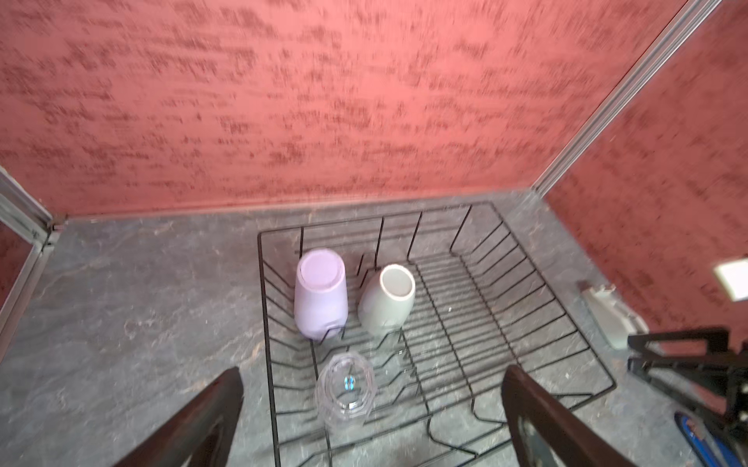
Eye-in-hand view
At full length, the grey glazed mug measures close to 5 inches.
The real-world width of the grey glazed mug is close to 3 inches.
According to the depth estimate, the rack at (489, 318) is 20 inches from the camera.
